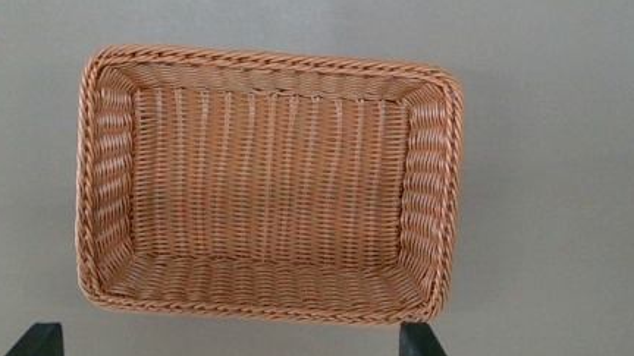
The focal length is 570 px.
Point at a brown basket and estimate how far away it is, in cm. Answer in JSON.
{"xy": [275, 186], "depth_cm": 56.7}
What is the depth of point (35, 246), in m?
0.575
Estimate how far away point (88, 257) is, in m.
0.516
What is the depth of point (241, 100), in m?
0.560
